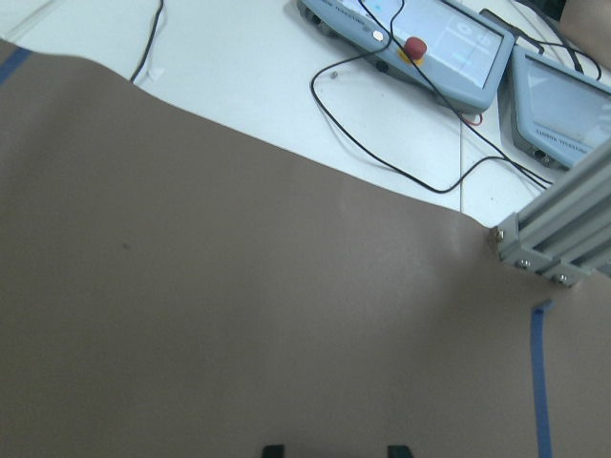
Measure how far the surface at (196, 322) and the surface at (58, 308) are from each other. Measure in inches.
2.7 in.

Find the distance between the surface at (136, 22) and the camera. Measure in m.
0.507 m.

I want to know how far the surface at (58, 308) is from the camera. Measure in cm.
22.8 cm.

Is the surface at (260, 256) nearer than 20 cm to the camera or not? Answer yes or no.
No.

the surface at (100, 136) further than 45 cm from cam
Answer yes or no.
No.

